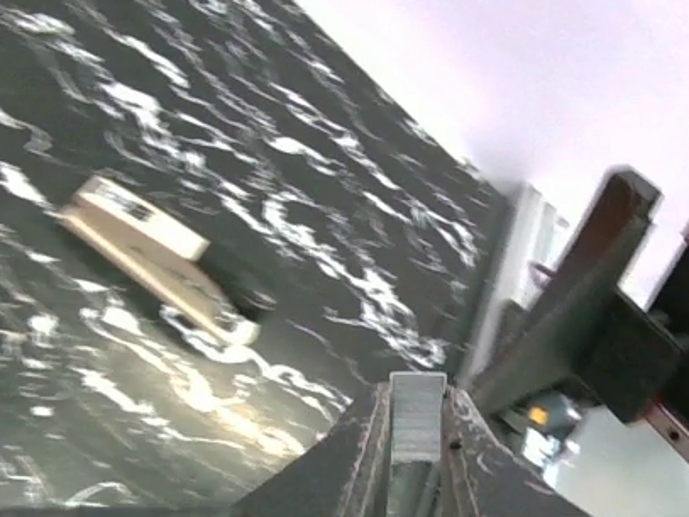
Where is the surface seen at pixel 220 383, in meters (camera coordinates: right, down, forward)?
(-0.089, 0.092, 0.488)

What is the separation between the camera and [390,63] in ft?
2.57

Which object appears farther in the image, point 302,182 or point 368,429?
point 302,182

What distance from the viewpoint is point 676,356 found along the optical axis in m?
0.25

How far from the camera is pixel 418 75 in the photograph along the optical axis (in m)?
0.80

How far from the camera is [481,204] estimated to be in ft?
2.60

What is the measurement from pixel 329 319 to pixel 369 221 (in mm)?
129

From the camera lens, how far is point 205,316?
1.631 ft

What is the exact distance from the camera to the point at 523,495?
0.08 m

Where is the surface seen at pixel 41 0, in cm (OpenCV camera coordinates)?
(-22.8, -19.4, 54.7)

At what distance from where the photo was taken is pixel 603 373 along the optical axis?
0.28 metres

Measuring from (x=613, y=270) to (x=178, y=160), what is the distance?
39.4cm

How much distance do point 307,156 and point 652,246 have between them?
0.52 meters

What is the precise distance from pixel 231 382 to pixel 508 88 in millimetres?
492

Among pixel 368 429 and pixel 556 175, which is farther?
pixel 556 175

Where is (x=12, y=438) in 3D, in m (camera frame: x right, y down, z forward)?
(-0.191, 0.105, 0.397)

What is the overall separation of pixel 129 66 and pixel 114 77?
20 millimetres

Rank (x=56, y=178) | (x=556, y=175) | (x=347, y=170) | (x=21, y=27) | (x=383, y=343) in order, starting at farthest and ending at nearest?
(x=556, y=175)
(x=347, y=170)
(x=383, y=343)
(x=21, y=27)
(x=56, y=178)

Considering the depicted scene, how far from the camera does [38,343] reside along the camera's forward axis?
16.90 inches

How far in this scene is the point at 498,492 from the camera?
3.21 inches

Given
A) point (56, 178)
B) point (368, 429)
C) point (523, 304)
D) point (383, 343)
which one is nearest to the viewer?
point (368, 429)

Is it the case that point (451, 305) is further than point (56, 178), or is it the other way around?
point (451, 305)

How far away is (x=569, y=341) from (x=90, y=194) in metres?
0.33
